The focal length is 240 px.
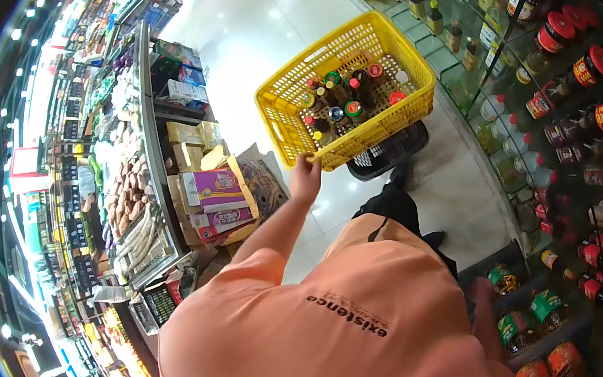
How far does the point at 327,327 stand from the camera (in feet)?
0.661

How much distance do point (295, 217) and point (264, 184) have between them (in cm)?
112.9

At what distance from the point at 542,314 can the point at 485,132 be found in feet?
2.925

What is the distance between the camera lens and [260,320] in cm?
19.9

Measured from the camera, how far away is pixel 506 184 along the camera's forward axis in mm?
865

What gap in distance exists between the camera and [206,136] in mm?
1965

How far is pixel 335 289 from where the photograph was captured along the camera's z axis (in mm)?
255

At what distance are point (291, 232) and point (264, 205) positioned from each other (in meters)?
1.015

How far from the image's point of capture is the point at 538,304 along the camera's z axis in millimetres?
508

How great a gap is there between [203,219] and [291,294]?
1176 millimetres

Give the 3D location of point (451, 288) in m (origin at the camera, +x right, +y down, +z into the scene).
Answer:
(0.258, 0.176, 0.341)

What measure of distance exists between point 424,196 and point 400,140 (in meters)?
0.386

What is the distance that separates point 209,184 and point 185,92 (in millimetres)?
1296

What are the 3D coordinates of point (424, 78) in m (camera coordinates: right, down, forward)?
(0.384, -0.369, 0.665)

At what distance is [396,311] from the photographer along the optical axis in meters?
0.243

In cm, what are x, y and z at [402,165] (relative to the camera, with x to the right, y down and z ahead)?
(58.4, -14.3, 133.6)

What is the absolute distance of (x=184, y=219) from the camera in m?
1.273

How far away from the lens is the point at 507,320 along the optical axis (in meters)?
0.581
